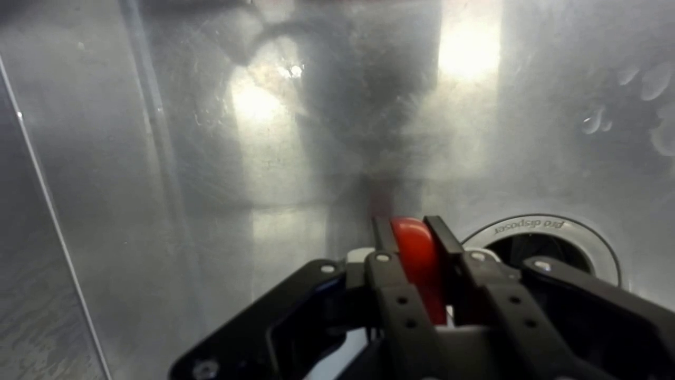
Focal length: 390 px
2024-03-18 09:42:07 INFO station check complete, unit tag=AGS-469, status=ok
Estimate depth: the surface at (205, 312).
Close to 255 millimeters.
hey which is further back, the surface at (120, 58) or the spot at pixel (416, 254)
Probably the surface at (120, 58).
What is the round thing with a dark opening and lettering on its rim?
A sink drain with a disposer
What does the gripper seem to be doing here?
Holding something red in a sink
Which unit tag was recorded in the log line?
The unit tag recorded was AGS-469.
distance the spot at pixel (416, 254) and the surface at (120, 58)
Best guess: 180 millimeters.
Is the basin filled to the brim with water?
No
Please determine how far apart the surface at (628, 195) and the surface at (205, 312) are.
I get 269 millimeters.
